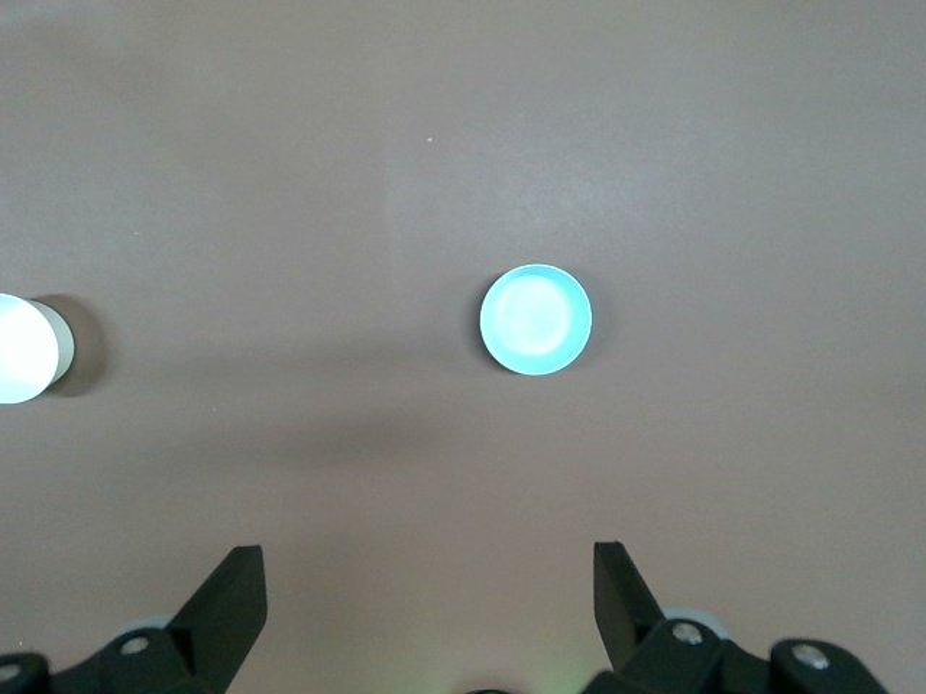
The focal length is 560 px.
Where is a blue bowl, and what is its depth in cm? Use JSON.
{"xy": [536, 317], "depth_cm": 62.7}
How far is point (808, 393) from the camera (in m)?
0.660
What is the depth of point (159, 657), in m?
0.101
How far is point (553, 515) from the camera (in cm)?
68.4
